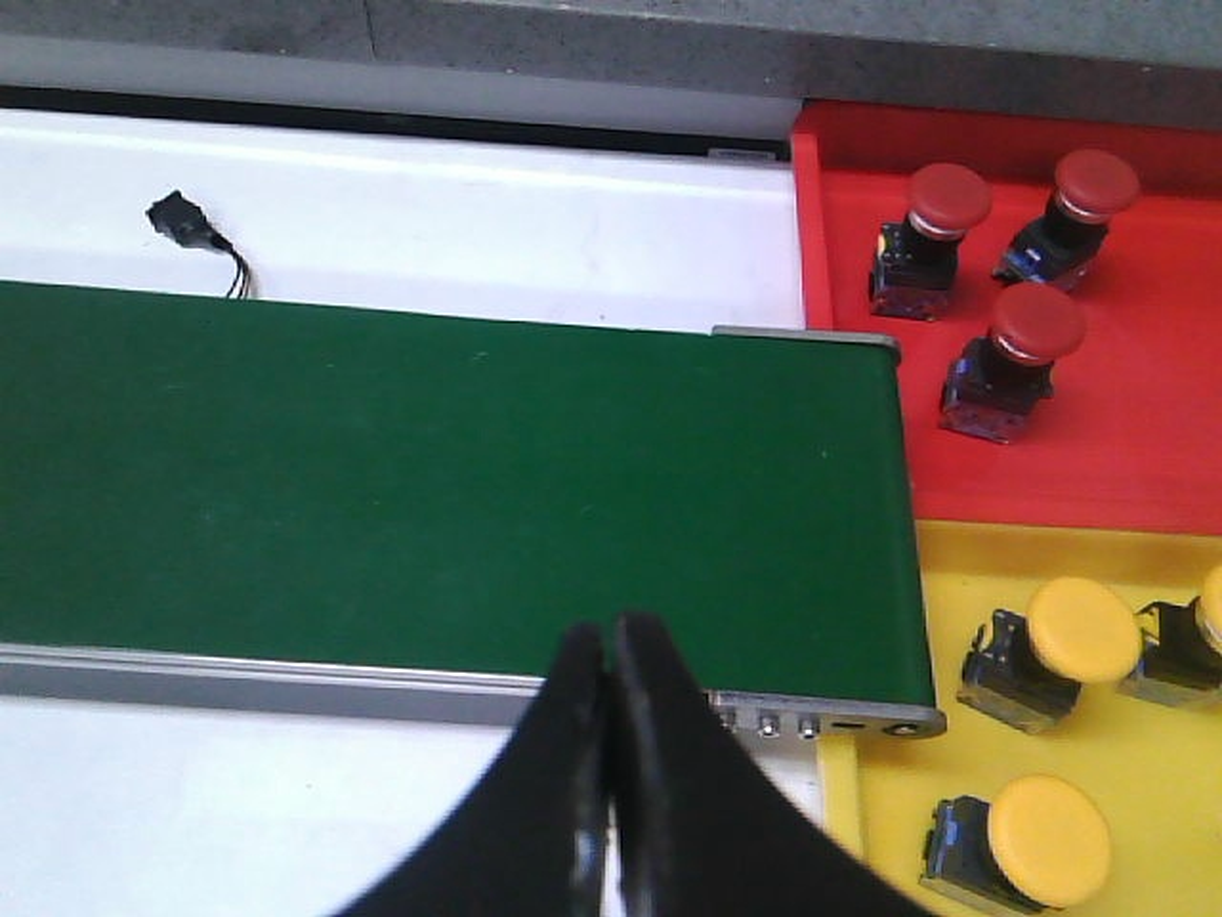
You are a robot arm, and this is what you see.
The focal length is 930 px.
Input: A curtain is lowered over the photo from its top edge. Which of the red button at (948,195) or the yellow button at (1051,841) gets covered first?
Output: the red button
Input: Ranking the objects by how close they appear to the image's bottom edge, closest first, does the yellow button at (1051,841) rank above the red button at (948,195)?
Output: yes
